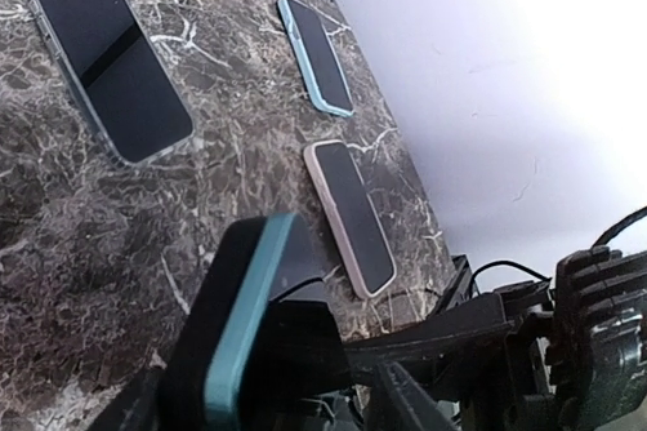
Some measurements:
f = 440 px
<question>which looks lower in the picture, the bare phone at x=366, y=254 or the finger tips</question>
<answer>The finger tips</answer>
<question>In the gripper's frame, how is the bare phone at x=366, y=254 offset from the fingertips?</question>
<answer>9.3 cm right; 15.6 cm down; 25.7 cm forward</answer>
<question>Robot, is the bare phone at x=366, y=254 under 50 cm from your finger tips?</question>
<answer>Yes</answer>
